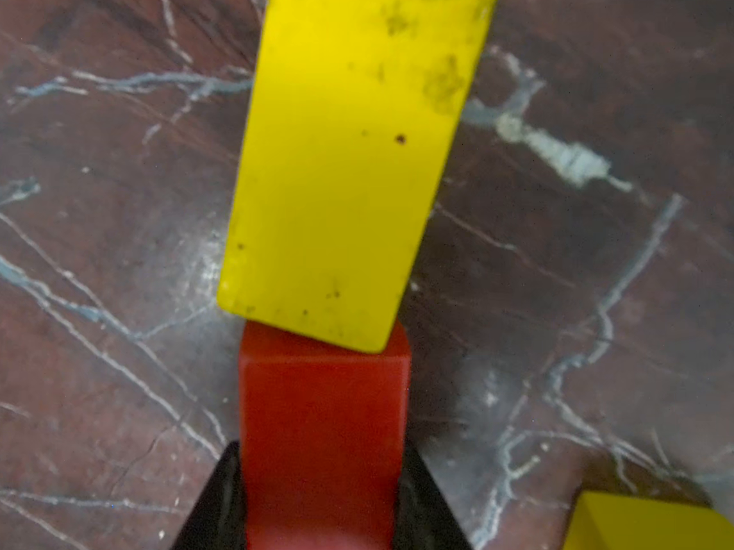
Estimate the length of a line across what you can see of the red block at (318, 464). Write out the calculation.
Physical size: about 2.9 cm
Edge pixels: (241, 464), (402, 464)
Size in the image = 402 - 241 = 161 px
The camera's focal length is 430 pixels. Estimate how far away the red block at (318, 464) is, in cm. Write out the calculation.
Depth = focal length * physical size / size in the image = 430 * 2.9 / 161 = 7.7 cm
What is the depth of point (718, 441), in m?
0.09
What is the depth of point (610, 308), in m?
0.08
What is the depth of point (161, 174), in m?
0.08
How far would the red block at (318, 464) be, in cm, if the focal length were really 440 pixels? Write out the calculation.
Depth = focal length * physical size / size in the image = 440 * 2.9 / 161 = 7.9 cm
